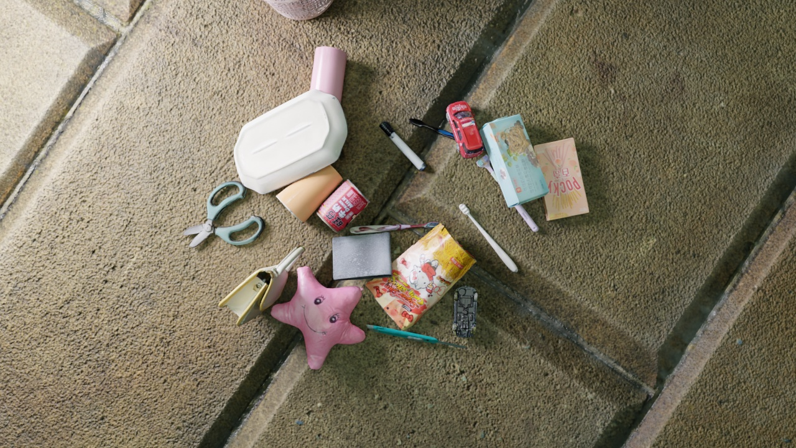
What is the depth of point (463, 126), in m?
1.133
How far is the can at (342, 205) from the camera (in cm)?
115.1
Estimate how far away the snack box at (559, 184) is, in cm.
116.4
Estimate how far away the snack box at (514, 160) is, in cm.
114.3
